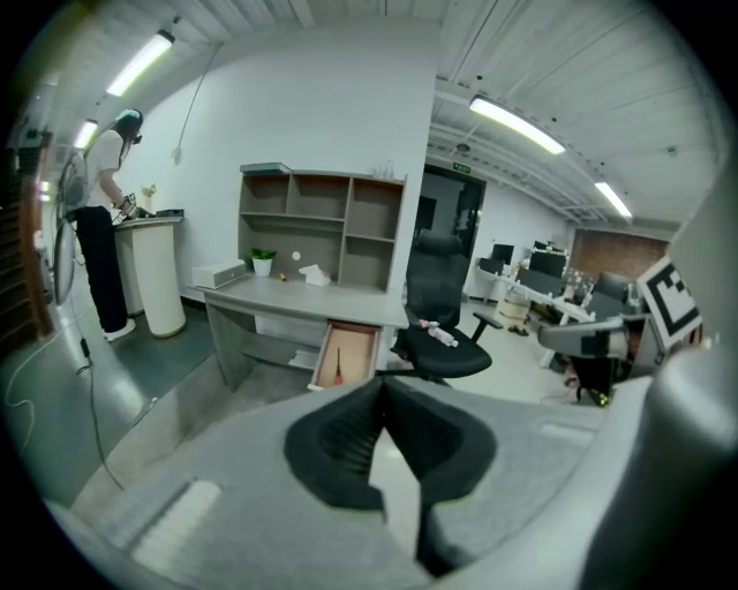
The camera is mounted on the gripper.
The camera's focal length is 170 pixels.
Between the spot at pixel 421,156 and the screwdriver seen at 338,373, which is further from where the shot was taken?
The spot at pixel 421,156 is more distant.

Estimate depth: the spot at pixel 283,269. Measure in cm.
I'd say 97.7 centimetres.

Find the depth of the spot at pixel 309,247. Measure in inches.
Roughly 37.0 inches.

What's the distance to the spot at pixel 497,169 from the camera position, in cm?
The depth is 252.8 centimetres.

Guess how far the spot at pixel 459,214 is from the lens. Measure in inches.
The camera is 144.8 inches from the spot at pixel 459,214.

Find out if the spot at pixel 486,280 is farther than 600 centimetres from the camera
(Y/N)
N.

